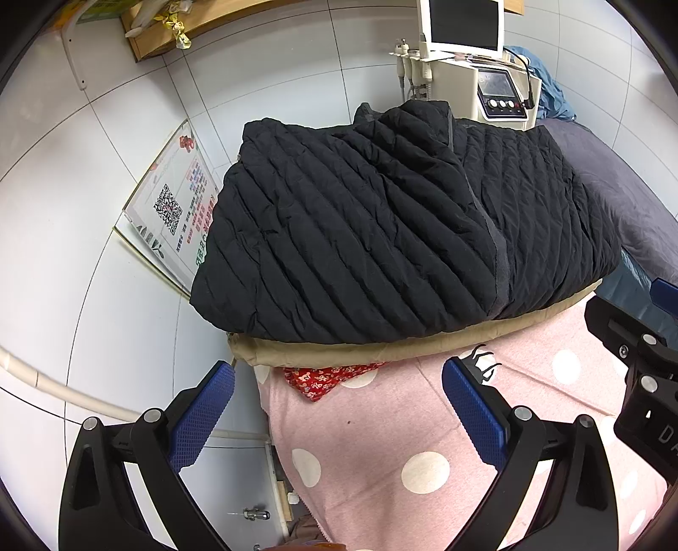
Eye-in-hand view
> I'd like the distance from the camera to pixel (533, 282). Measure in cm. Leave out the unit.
18.9
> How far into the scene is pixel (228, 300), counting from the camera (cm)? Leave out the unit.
19.3
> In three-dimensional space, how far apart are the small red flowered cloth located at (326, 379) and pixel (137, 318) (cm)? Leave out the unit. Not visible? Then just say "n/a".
45.1
